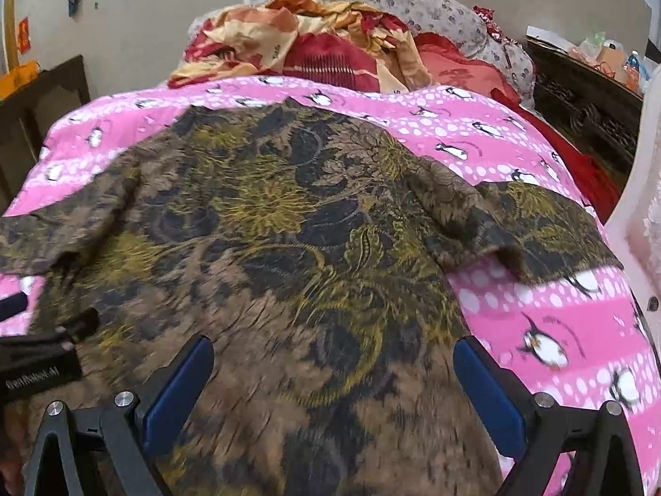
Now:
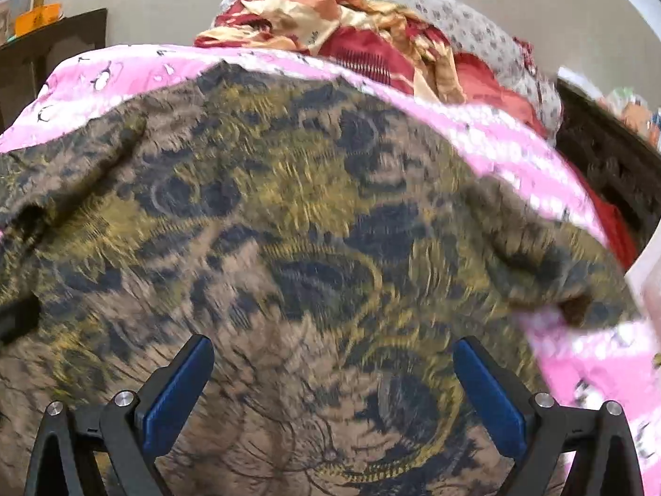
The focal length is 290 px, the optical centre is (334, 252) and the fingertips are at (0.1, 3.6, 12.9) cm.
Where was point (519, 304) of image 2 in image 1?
[447, 265]
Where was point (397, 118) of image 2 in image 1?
[340, 123]
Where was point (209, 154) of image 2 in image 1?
[192, 189]
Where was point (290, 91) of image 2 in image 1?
[248, 122]
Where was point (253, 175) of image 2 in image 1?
[226, 199]
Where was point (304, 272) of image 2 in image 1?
[266, 263]
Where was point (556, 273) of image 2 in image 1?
[474, 234]
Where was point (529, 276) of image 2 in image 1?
[458, 239]
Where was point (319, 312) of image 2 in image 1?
[277, 288]
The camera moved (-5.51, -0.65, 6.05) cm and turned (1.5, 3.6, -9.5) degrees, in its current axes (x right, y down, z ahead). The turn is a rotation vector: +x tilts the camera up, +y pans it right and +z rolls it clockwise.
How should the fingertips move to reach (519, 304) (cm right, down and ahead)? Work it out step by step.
Match in image 1: (447, 265)
Lens distortion: too large to triangulate
Estimated depth ≈ 17.4 cm
Right of the camera ≈ 13.2 cm
Down from the camera ≈ 3.7 cm
Offset = (right, down, depth) - fingertips = (13.2, 3.7, 17.4) - (0.1, 3.6, 12.9) = (13.1, 0.1, 4.5) cm
Between the fingers? no
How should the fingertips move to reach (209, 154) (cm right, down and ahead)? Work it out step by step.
Match in image 1: (192, 189)
Lens distortion: too large to triangulate
Estimated depth ≈ 22.2 cm
Right of the camera ≈ -10.7 cm
Down from the camera ≈ -8.4 cm
Offset = (right, down, depth) - fingertips = (-10.7, -8.4, 22.2) - (0.1, 3.6, 12.9) = (-10.8, -12.0, 9.3) cm
Between the fingers? no
